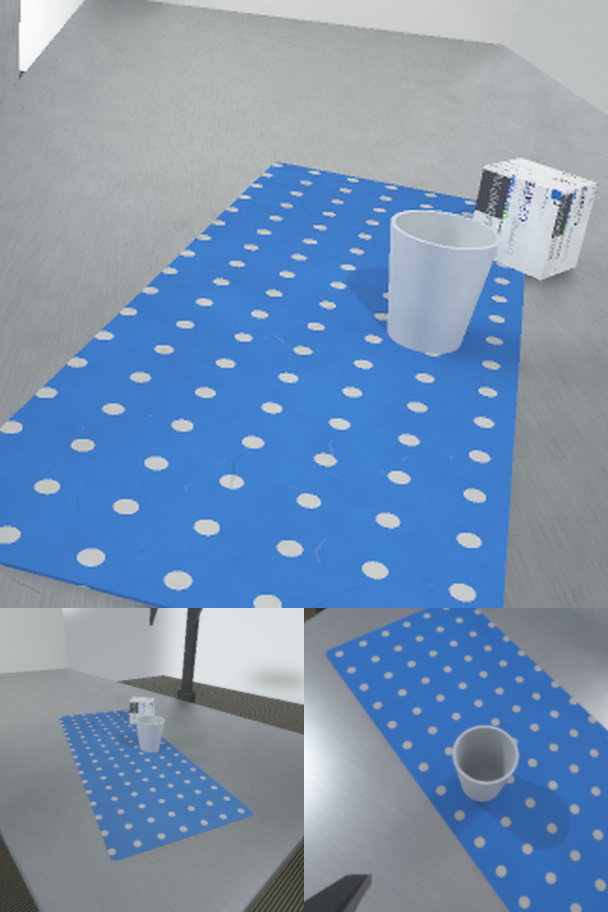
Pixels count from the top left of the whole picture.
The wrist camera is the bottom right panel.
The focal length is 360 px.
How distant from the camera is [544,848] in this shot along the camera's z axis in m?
0.431

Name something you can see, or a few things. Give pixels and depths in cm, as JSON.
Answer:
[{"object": "cup", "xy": [484, 761], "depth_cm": 46.8}]

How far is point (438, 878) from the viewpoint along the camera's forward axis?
42.0 centimetres

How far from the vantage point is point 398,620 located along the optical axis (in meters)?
0.602

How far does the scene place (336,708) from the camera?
523 mm

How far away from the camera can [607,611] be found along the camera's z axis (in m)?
0.721

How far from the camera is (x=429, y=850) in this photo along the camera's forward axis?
17.08 inches

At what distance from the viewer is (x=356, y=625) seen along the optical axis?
0.598 meters

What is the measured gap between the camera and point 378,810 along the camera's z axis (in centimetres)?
45.6
